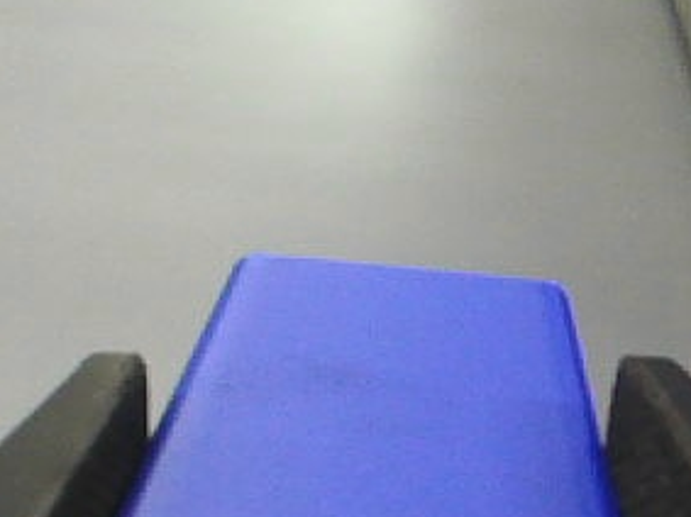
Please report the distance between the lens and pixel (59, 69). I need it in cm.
193.2 centimeters.
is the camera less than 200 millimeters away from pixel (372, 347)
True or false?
True.
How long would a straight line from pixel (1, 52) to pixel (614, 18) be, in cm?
105.6 centimeters.
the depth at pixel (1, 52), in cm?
196.0 centimeters.
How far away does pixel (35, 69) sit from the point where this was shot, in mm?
1930 millimeters.
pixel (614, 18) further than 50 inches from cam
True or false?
True.
